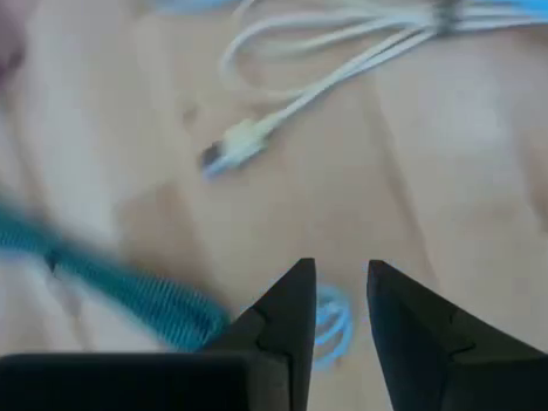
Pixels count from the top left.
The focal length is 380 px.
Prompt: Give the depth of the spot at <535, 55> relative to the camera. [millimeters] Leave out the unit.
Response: 132

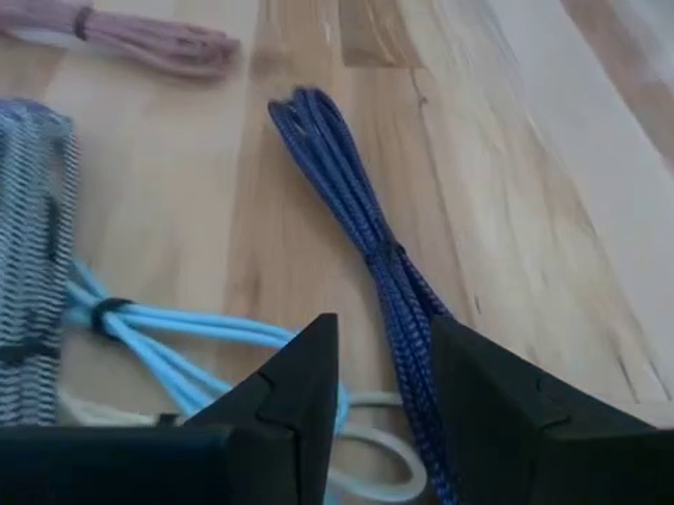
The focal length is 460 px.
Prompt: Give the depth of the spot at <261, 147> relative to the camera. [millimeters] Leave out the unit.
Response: 185

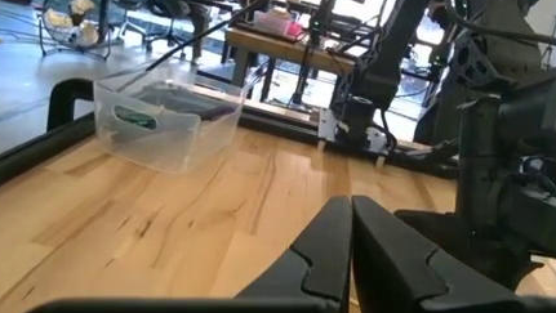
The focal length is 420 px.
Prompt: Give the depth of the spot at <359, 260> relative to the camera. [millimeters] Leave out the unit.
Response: 91

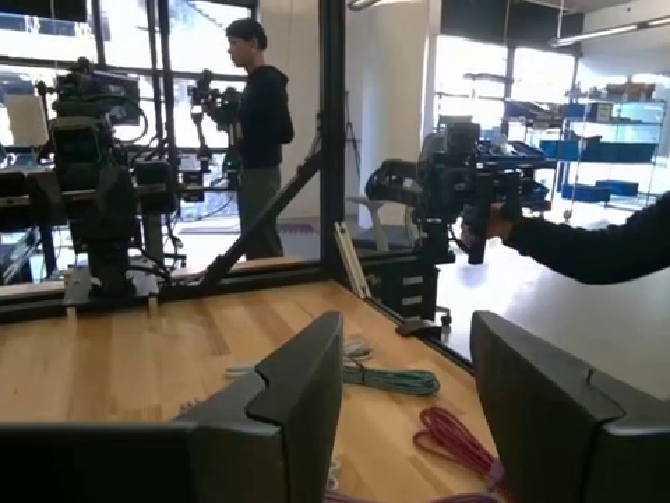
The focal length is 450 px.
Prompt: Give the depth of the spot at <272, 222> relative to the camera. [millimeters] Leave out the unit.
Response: 828

